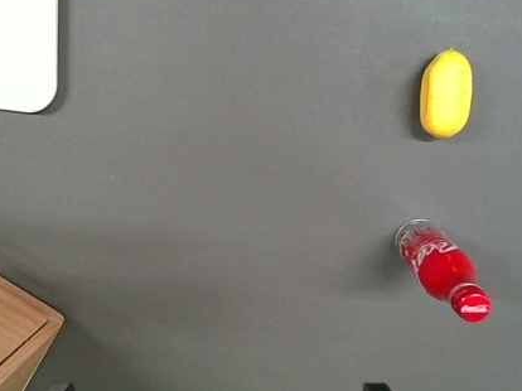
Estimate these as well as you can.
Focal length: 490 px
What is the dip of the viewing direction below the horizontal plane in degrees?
78
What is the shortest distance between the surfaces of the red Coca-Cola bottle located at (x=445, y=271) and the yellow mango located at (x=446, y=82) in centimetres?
9.6
